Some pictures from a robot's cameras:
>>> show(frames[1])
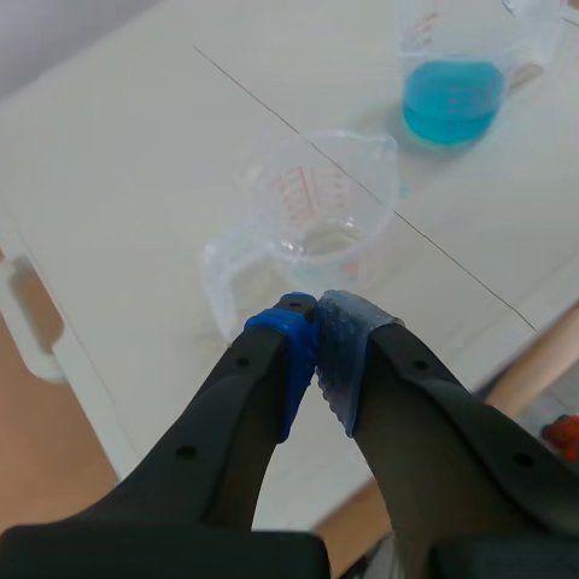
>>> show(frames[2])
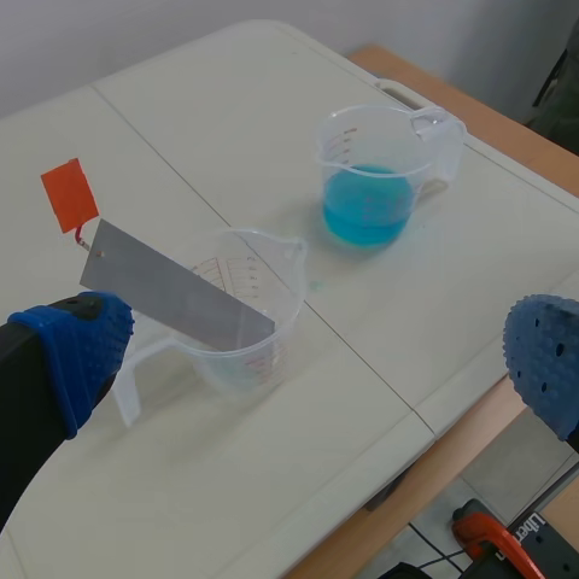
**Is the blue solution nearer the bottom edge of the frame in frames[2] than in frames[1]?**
Yes.

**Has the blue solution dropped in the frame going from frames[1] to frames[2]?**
Yes.

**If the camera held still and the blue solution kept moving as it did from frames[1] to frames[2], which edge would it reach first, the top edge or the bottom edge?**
The bottom edge.

